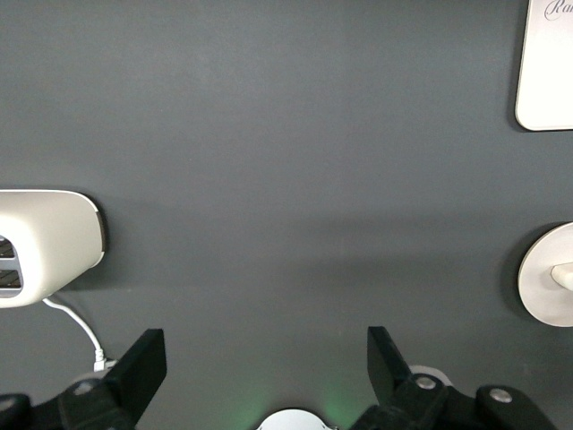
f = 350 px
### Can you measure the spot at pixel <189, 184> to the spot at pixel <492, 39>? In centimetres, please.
52 centimetres

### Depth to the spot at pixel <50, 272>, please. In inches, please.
18 inches

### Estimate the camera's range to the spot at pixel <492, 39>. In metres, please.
0.51 metres

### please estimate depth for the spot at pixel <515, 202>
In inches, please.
23 inches

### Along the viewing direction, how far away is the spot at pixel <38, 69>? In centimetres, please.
52 centimetres

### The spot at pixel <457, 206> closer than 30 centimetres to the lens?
no

